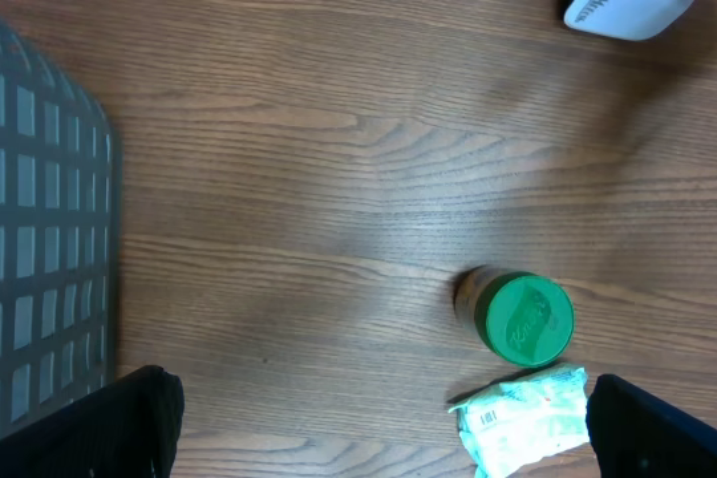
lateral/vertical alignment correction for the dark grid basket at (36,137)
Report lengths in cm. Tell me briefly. Approximately 18.3 cm to the left and 2.2 cm up.
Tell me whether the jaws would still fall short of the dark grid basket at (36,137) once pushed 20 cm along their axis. No.
